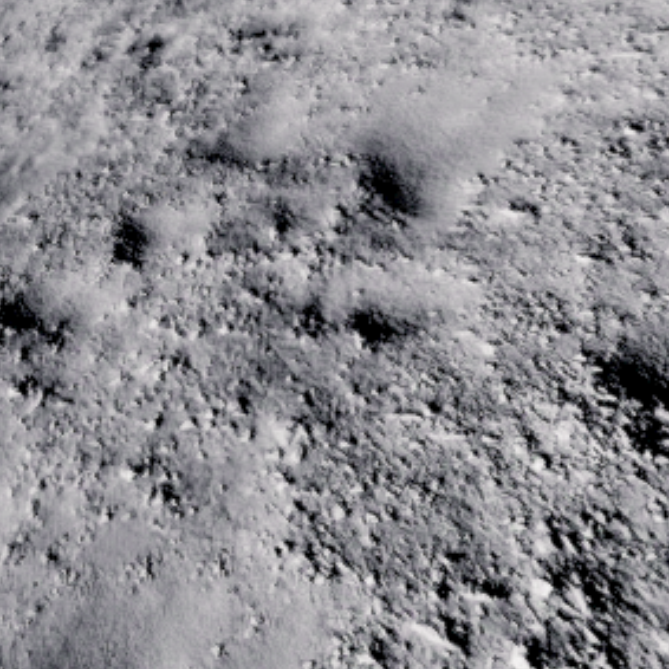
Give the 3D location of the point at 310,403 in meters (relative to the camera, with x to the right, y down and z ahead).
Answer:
(-0.15, 0.37, 4.02)

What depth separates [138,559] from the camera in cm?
350

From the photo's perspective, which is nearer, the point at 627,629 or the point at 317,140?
the point at 627,629

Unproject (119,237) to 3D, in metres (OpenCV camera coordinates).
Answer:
(-1.71, -0.76, 5.78)

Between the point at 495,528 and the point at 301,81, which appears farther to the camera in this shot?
the point at 301,81

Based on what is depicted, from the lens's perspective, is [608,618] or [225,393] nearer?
[608,618]

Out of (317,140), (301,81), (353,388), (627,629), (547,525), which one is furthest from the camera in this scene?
(301,81)

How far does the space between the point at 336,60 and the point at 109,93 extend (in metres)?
2.72

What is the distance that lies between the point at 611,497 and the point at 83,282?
3.80 metres

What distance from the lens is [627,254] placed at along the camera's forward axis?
4.23m

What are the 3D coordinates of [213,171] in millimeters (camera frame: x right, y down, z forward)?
(-1013, -1307, 6122)

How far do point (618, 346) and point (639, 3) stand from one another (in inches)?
128

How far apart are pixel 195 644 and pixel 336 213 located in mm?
3020

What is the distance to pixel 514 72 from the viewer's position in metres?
5.82

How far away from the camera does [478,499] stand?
339cm

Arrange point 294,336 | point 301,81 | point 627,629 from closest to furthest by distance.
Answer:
point 627,629, point 294,336, point 301,81

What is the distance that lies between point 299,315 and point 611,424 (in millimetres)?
1776

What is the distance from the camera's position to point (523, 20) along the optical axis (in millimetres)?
6319

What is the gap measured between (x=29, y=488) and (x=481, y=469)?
2.41m

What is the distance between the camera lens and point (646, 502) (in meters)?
3.23

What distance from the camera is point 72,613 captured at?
335 centimetres

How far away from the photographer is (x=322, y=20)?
7.55m

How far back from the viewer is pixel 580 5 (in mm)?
6202
